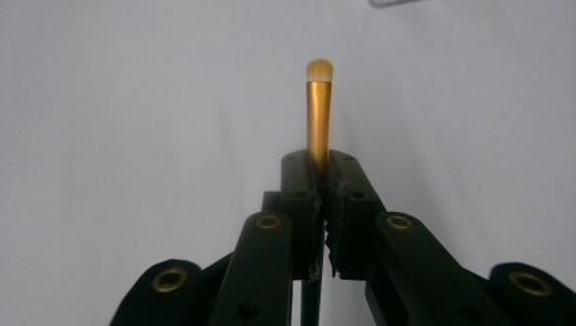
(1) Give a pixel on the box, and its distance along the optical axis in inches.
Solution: I don't see any box in this image.
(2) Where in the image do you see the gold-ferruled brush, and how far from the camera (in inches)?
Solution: (319, 122), 3.3 inches
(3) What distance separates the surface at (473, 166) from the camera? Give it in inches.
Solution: About 7.9 inches from the camera.
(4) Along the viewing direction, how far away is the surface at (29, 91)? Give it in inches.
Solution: Looks like 8.5 inches.
